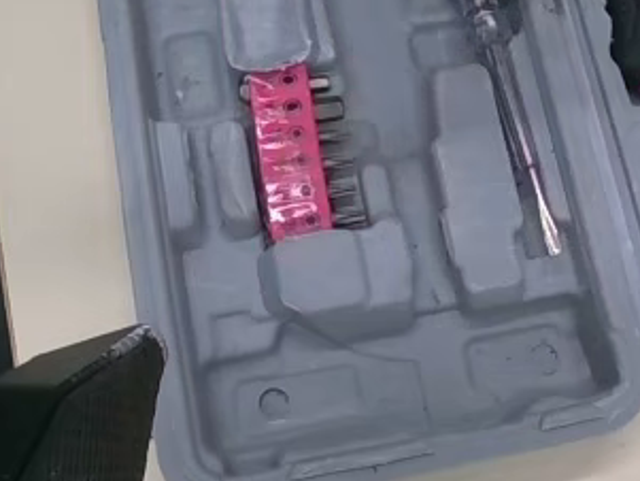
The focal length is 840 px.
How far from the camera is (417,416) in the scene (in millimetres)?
208

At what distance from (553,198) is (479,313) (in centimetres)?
3.5

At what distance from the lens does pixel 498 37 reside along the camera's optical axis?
22.6 centimetres

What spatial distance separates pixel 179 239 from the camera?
0.212 m

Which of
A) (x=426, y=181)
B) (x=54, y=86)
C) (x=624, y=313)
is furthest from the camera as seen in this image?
(x=54, y=86)

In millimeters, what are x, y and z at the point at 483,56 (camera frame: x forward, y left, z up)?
(226, -45, 50)

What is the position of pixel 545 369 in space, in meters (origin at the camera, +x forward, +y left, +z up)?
(0.211, -0.059, -0.034)

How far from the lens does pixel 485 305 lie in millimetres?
208

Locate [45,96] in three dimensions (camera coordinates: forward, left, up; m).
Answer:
(0.243, 0.076, 0.040)

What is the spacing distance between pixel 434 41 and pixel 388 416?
106mm

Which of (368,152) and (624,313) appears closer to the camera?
(624,313)

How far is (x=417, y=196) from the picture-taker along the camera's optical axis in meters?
0.220

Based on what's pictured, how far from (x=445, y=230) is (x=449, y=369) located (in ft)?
0.118

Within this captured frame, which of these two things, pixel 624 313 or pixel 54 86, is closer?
pixel 624 313

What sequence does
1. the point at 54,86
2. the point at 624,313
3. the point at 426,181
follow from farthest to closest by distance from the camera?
the point at 54,86 > the point at 426,181 > the point at 624,313

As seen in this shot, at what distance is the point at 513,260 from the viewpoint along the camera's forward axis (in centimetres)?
20.7

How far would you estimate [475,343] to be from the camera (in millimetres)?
214

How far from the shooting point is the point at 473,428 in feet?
0.637

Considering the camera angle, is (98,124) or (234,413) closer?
(234,413)

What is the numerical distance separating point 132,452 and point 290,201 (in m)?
0.126

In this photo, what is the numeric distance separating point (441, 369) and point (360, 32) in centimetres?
9.7

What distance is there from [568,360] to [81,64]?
0.158 metres

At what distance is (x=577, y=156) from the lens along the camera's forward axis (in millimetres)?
210
